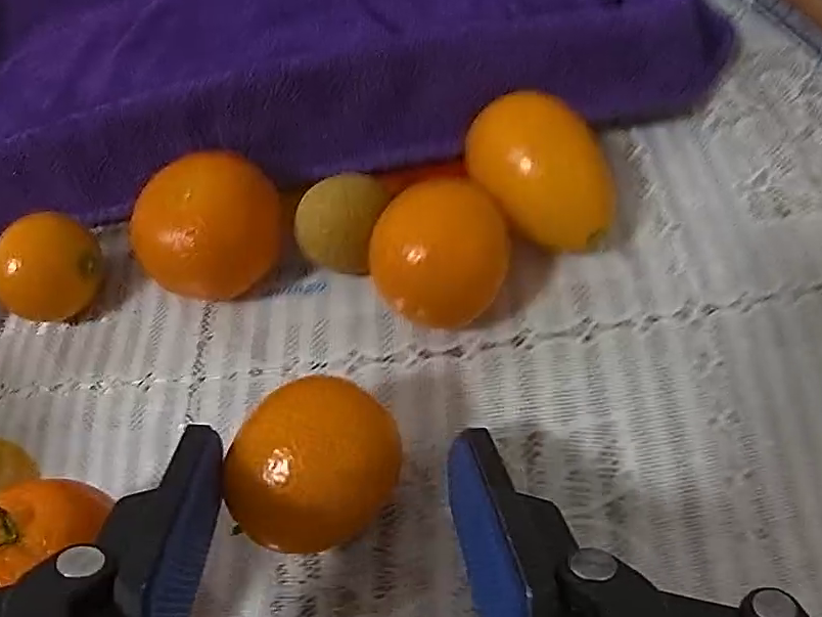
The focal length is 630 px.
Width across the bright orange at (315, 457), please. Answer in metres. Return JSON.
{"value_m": 0.029}
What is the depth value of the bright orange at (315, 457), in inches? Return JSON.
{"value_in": 4.0}
